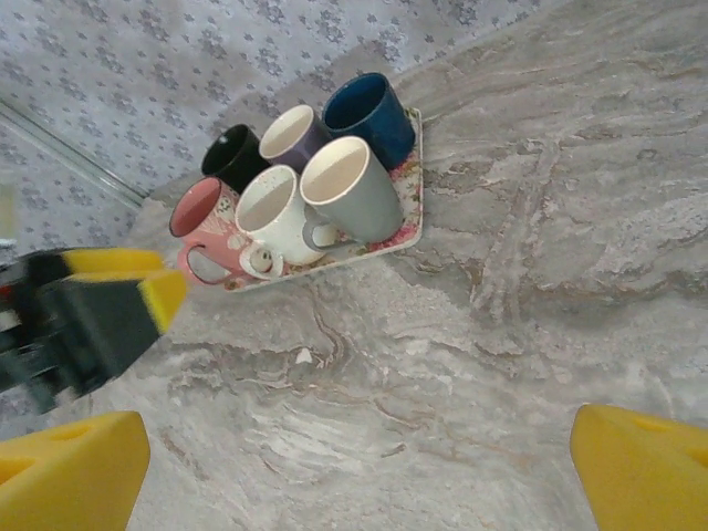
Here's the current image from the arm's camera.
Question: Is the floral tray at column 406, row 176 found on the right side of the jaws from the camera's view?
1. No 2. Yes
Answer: 2

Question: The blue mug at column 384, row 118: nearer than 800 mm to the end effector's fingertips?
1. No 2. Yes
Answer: 2

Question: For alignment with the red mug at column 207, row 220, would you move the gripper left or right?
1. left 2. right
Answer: 1

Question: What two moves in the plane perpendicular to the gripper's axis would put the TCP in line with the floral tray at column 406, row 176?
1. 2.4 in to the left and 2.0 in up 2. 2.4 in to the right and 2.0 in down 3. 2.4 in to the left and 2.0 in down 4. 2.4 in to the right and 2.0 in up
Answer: 2

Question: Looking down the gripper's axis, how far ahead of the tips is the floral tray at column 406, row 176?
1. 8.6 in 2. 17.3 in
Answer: 2

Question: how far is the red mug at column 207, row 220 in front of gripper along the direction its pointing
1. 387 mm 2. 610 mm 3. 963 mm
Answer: 1

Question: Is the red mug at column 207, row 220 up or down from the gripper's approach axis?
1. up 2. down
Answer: 2

